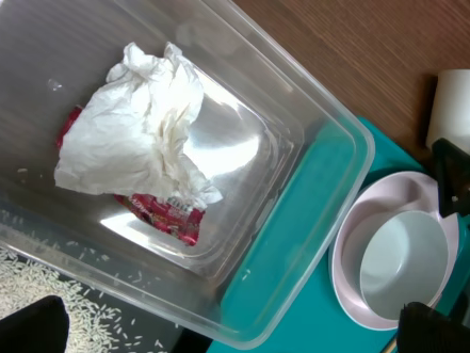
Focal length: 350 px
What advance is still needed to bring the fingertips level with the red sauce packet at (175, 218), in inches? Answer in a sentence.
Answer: Depth-wise, along the approach, the red sauce packet at (175, 218) lies in front of the fingers by 6.8 in.
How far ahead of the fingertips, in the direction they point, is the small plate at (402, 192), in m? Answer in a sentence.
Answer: The forward offset of the small plate at (402, 192) from the gripper's fingertips along the gripper's pointing direction is 0.287 m.
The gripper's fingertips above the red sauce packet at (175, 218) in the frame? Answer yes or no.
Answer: No.
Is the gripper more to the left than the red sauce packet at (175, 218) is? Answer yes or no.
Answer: No.
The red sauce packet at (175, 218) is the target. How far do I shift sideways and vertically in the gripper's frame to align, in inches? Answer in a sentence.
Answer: Aligning the claw with the red sauce packet at (175, 218) in the tool frame takes 1.9 in to the left and 2.8 in down.
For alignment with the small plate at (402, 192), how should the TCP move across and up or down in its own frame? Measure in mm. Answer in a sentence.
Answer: Aligning the claw with the small plate at (402, 192) in the gripper's frame takes 193 mm to the right and 102 mm down.
